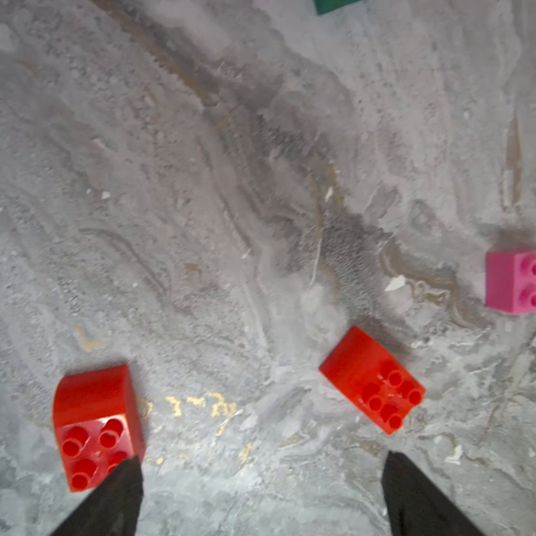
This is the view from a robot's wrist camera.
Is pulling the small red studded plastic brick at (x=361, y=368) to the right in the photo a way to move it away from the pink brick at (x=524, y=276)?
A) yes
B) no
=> B) no
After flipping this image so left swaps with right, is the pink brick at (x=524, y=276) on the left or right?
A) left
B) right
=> A) left
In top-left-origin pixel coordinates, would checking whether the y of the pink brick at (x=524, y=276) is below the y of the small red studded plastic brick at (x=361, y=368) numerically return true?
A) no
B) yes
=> B) yes
